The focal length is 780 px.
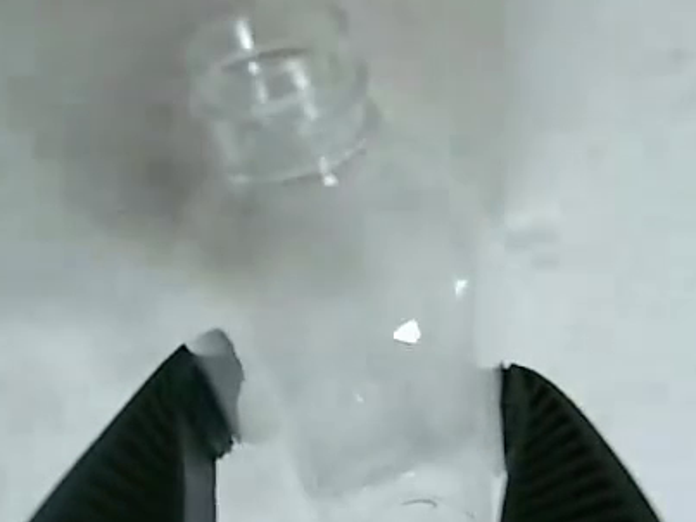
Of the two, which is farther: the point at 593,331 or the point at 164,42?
the point at 593,331

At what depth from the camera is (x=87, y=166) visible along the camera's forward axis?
132 millimetres

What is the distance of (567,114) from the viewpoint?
0.15 meters

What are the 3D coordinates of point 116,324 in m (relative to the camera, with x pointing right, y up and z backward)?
(-0.042, -0.012, -0.144)

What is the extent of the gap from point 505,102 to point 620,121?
0.03m

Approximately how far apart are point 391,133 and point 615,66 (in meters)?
0.05

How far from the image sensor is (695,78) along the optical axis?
6.12 inches

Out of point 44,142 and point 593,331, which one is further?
point 593,331

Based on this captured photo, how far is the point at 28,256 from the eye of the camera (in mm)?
134

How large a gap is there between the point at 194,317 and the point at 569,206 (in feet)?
0.26

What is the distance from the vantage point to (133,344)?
0.480ft

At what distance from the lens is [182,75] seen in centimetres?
13.0

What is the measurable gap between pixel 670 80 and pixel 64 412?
13.4 centimetres

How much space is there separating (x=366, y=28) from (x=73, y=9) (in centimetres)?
4.6

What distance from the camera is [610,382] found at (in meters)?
0.18

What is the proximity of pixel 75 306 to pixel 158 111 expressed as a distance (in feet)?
0.12

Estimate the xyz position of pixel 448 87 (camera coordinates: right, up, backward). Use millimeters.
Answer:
(18, 31, -142)

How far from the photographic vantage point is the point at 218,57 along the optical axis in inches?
5.14

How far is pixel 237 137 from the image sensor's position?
5.38 inches

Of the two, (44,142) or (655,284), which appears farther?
(655,284)

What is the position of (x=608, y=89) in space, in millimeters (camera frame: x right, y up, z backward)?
(51, 33, -151)
